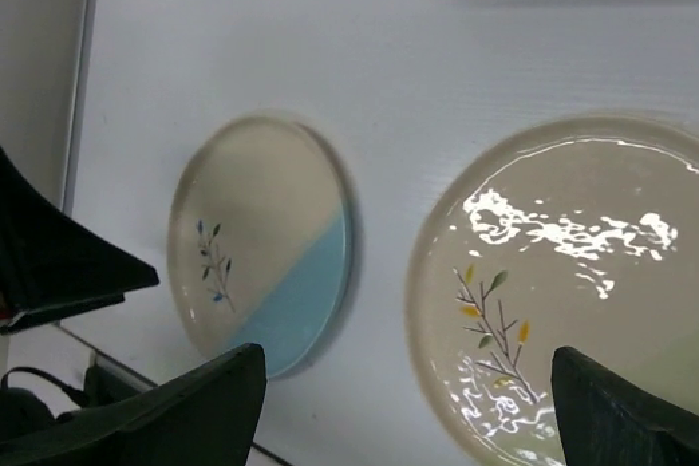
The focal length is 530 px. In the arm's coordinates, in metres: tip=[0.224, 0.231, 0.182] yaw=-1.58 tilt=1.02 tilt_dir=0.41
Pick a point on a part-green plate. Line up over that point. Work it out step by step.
Part-green plate: pixel (615, 305)
Spot straight below the gripper: (583, 332)
Gap right in the image: about 0.017 m
Gap up in the image: about 0.014 m
Image right, in the arm's axes = (cos(yaw), sin(yaw)) = (cos(-1.58), sin(-1.58)) = (-0.009, -1.000)
Image up, in the arm's axes = (-sin(yaw), cos(yaw)) = (1.000, -0.009)
Move = gap right * image right + gap up * image up = 0.017 * (-0.009, -1.000) + 0.014 * (1.000, -0.009) = (0.014, -0.017) m
New position = tip + move = (0.224, 0.231) + (0.014, -0.017) = (0.238, 0.214) m
Distance to move = sqrt(0.014^2 + (-0.017)^2) = 0.022 m
Lined up before the move (within 0.02 m)? 0.022 >= 0.02, so no
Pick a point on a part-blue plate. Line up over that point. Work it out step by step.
Part-blue plate: pixel (263, 245)
Spot straight below the gripper: (583, 332)
Gap right in the image: about -0.251 m
Gap up in the image: about 0.061 m
Image right, in the arm's axes = (cos(yaw), sin(yaw)) = (cos(-1.58), sin(-1.58)) = (-0.009, -1.000)
Image up, in the arm's axes = (-sin(yaw), cos(yaw)) = (1.000, -0.009)
Move = gap right * image right + gap up * image up = -0.251 * (-0.009, -1.000) + 0.061 * (1.000, -0.009) = (0.063, 0.250) m
New position = tip + move = (0.224, 0.231) + (0.063, 0.250) = (0.287, 0.481) m
Distance to move = sqrt(0.063^2 + 0.250^2) = 0.258 m
Lined up before the move (within 0.02 m)? 0.258 >= 0.02, so no
